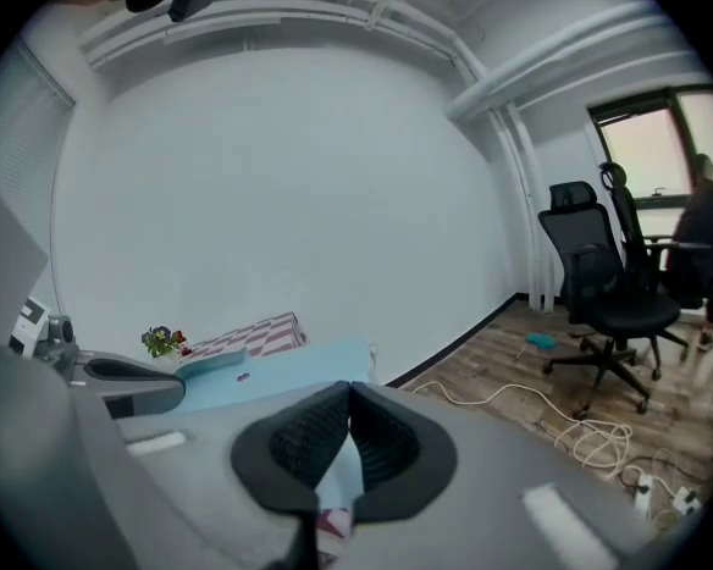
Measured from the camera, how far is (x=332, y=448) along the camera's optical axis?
79 millimetres

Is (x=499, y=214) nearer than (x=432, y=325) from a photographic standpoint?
No

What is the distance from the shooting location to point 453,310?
4.258ft

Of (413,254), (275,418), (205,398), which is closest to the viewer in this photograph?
(275,418)

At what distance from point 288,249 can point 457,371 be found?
131.7cm

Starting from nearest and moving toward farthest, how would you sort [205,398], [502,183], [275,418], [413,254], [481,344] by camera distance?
1. [275,418]
2. [205,398]
3. [413,254]
4. [481,344]
5. [502,183]

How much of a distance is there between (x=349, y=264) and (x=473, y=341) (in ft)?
4.089

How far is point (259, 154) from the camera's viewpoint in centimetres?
77.0

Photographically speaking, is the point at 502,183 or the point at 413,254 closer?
the point at 413,254

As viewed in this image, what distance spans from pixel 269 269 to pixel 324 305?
326 mm

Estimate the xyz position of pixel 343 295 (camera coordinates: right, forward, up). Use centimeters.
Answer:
(-6.7, 96.6, -5.8)

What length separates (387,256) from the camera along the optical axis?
3.473 feet

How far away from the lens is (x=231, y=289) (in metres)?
0.757

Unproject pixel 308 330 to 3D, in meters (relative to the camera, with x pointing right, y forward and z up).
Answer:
(-0.245, 0.899, -0.229)

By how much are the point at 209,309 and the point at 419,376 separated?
4.430 ft

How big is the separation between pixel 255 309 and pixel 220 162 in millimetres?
762

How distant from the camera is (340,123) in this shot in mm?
919

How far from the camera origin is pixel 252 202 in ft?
2.544

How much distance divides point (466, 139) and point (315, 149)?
59.50 inches

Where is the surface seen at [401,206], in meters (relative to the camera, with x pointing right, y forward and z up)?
(0.276, 1.084, 0.484)

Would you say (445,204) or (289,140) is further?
(445,204)

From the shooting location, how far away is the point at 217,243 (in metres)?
0.726

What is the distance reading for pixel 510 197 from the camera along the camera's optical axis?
1472 mm
